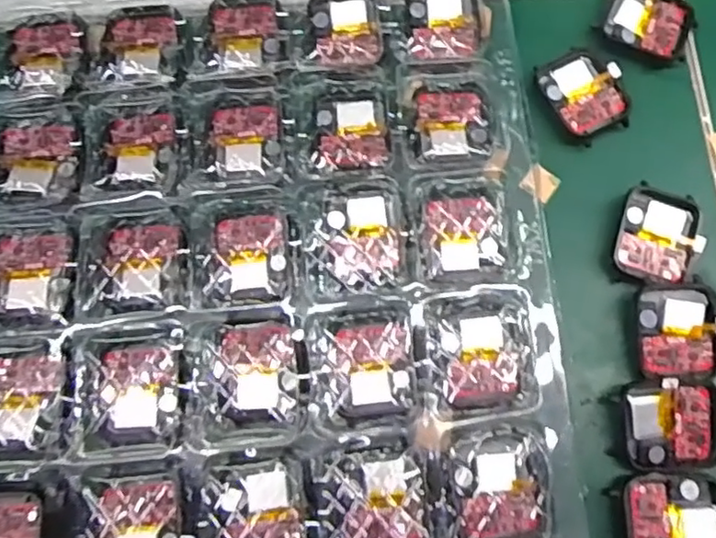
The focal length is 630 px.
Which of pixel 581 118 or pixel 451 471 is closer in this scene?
pixel 451 471

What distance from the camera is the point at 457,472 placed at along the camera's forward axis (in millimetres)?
259

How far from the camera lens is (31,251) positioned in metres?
0.29

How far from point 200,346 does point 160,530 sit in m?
0.07

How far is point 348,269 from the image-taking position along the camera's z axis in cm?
27.8

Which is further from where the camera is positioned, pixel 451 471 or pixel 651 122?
pixel 651 122

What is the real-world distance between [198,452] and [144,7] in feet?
0.70

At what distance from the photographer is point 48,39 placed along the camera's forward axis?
31.2 cm

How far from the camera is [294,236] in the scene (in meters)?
0.28

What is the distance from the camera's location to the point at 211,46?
306 mm

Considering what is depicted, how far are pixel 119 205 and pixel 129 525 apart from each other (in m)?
0.13

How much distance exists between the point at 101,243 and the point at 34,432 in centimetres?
8.2

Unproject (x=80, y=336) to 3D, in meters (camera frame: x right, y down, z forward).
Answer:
(-0.116, 0.028, 0.277)

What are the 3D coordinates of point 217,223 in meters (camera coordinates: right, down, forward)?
(-0.062, -0.021, 0.286)

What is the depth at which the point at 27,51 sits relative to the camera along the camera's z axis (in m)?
0.31

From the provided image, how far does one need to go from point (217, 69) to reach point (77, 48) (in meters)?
0.07

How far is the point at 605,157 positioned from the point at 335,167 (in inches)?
5.19

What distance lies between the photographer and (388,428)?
270mm

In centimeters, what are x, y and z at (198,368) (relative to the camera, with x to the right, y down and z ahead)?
(-6.6, 4.1, 27.5)

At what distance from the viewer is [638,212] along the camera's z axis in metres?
0.28
